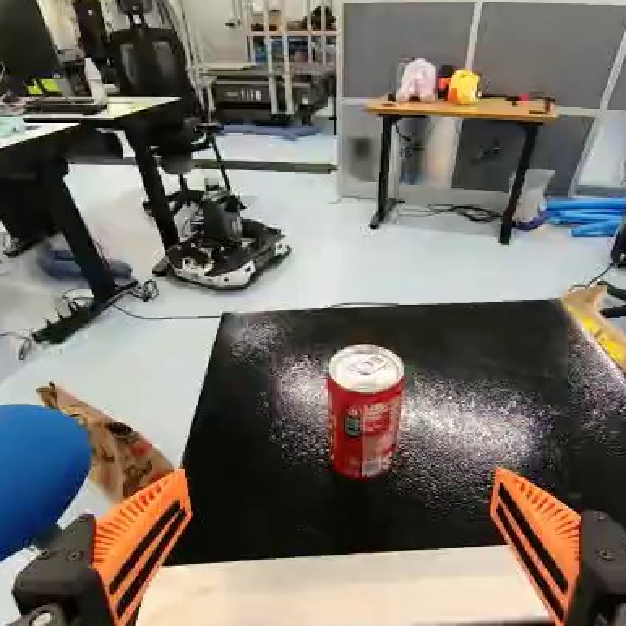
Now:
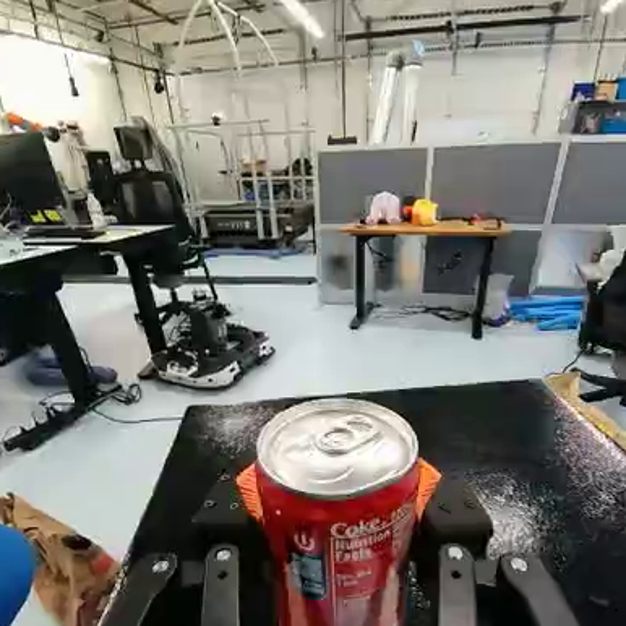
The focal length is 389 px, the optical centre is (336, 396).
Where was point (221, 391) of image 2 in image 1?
[237, 292]
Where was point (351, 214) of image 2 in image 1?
[378, 87]
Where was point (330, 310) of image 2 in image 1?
[349, 205]
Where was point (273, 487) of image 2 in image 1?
moved
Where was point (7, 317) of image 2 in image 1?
[14, 203]
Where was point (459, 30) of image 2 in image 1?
out of view
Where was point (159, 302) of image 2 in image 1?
[168, 189]
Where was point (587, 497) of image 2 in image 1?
[582, 412]
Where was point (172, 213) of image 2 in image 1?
[176, 81]
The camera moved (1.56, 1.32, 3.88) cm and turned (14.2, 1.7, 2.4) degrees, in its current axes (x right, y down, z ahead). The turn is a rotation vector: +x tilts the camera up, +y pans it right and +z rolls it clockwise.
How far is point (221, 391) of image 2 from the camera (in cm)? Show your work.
Same point in image 1: (237, 292)
Lens distortion: small
Corrected for the turn = (237, 292) rotated by (-14.2, -1.7, -2.4) degrees = (226, 395)
Disparity in x = 226 - 221 = 5 px, too small to triangulate
Depth ≈ 213.2 cm
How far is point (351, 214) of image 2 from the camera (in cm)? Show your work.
Same point in image 1: (378, 87)
Lens distortion: small
Corrected for the turn = (378, 87) rotated by (-14.2, -1.7, -2.4) degrees = (352, 220)
Disparity in y = 220 - 214 = 6 px, too small to triangulate
Depth ≈ 285.9 cm
